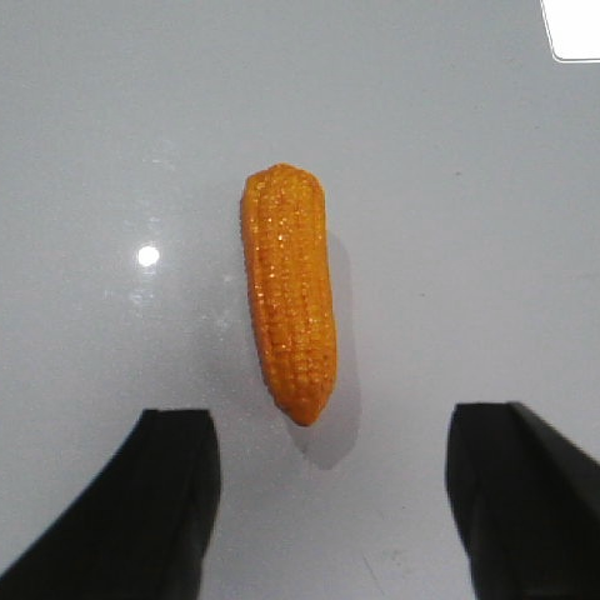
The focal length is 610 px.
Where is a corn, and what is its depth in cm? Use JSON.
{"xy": [285, 196], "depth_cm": 31.1}
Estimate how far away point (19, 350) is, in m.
0.321
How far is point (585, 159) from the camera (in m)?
0.376
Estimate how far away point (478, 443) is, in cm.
10.2
